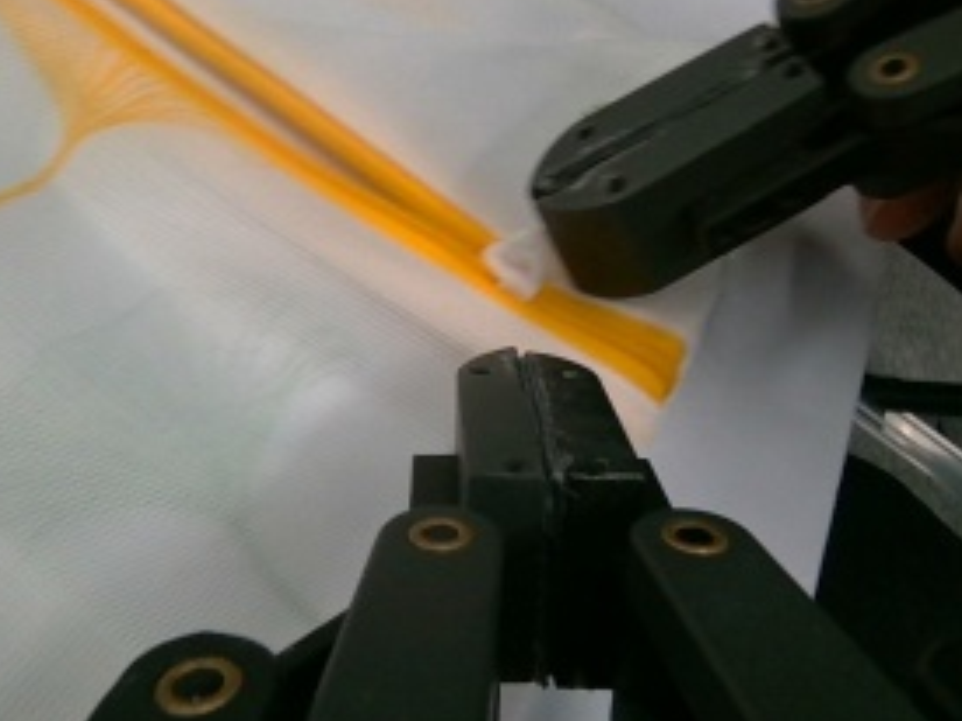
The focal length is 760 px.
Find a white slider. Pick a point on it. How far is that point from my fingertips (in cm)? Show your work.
Where the fingertips would meet: pixel (509, 456), depth ≈ 11.4 cm
White slider: pixel (515, 260), depth ≈ 12.8 cm
Forward = object depth − fingertip depth = 12.8 − 11.4 = 1.4 cm
Right of the fingertips ≈ 0.2 cm
Down from the fingertips ≈ -3.2 cm
Total distance = √(forward² + right² + down²) = √(1.4² + 0.2² + (-3.2)²) = 3.5 cm
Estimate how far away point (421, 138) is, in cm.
13.7
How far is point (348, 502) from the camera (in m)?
0.10
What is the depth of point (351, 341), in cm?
11.3
